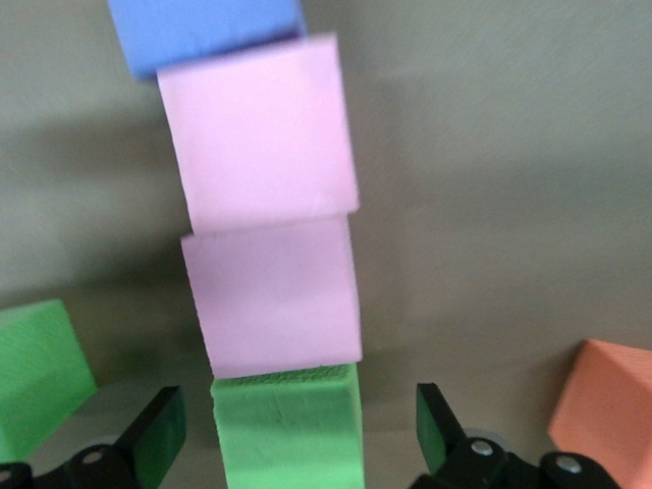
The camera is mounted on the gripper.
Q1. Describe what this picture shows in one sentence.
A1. Two pink blocks sit in a line between a blue block and a green one, with another green block at the left, an orange block at the right and a black gripper reaching in from the bottom.

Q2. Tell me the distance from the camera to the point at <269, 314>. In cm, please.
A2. 15.3

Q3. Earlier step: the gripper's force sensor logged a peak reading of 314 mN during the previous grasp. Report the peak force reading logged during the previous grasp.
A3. The peak force reading was 314 mN.

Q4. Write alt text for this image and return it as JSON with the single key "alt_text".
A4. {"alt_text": "Wrist-camera view of colored blocks on a grayish surface, with a line of blue, pink and green blocks in the middle and black gripper fingers at the bottom edge."}

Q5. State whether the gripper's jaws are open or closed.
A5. The gripper's jaws are open, with a wide gap between them.

